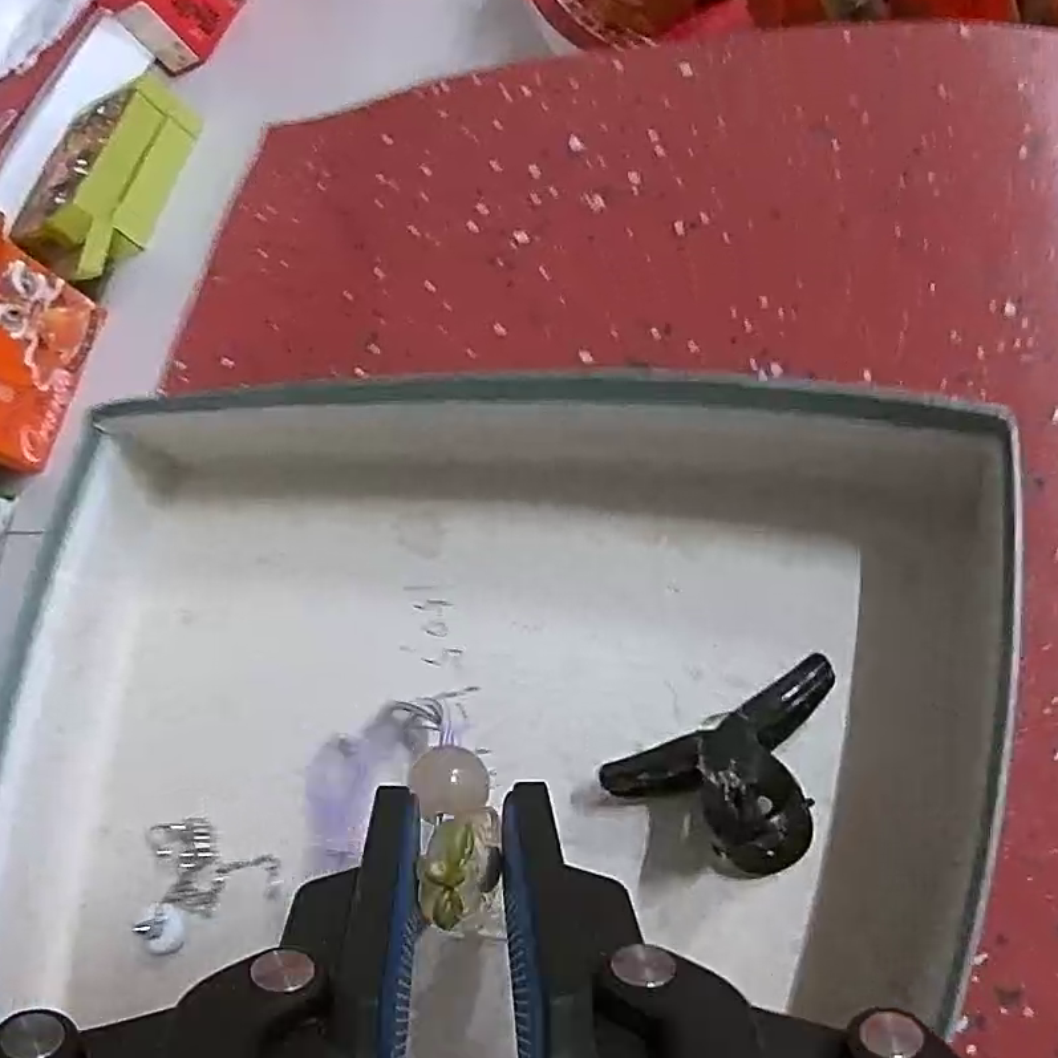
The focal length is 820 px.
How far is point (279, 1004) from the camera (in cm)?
7.0
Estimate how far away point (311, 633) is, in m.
0.18
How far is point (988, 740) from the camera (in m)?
0.10
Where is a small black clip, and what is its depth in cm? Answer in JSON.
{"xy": [758, 813], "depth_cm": 12.2}
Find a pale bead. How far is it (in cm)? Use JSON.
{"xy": [449, 782], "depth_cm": 13.0}
